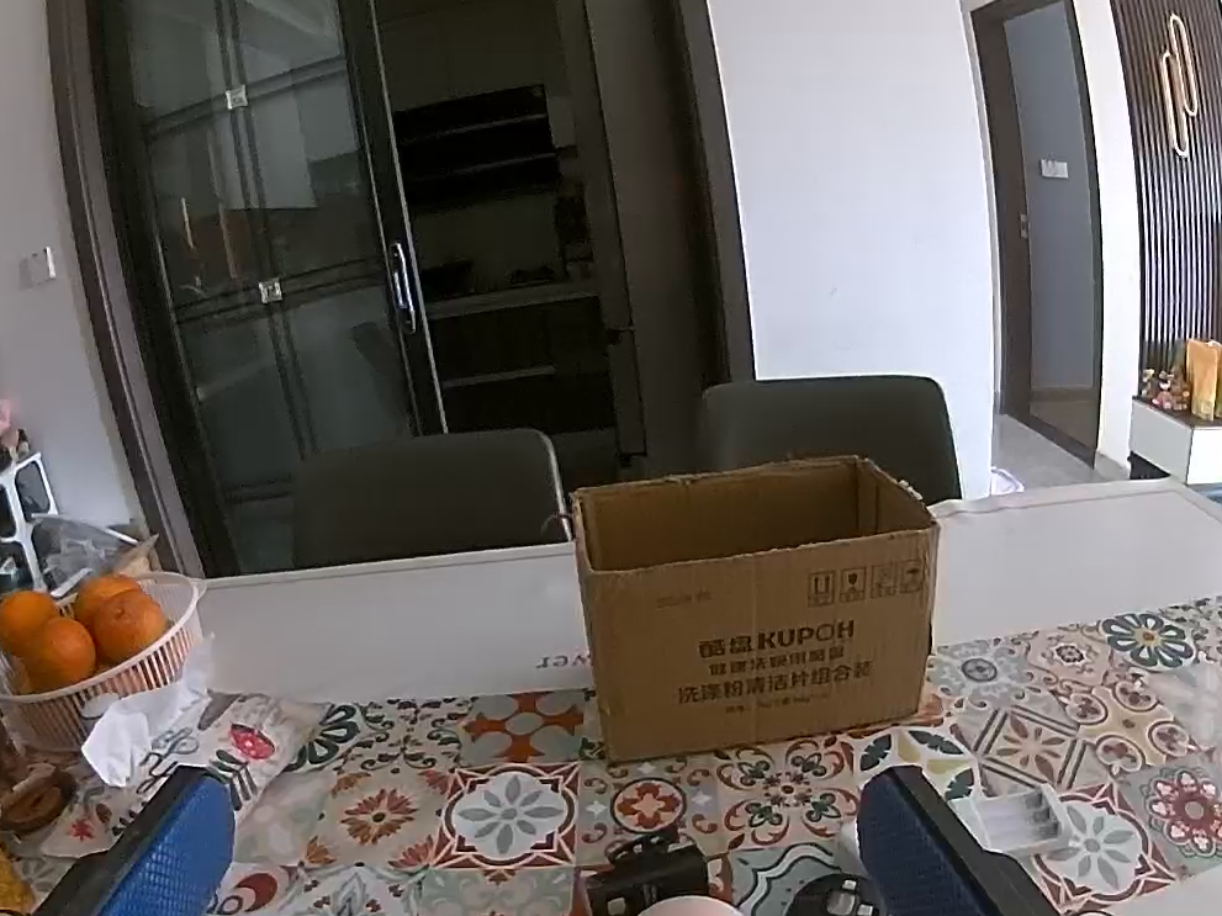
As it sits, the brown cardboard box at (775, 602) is 15.0 cm tall.
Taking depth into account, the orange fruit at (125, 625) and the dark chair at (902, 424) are 96.2 cm apart.
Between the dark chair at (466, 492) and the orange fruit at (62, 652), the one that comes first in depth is the orange fruit.
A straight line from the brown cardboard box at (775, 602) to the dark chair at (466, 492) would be 54.7 cm long.
